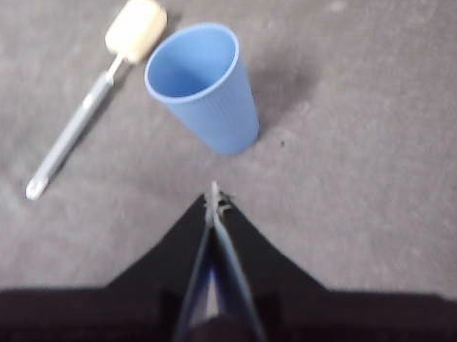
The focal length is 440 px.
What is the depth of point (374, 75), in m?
0.412
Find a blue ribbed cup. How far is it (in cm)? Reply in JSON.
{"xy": [196, 73], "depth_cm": 40.8}
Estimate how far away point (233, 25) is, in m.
0.523
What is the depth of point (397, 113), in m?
0.381
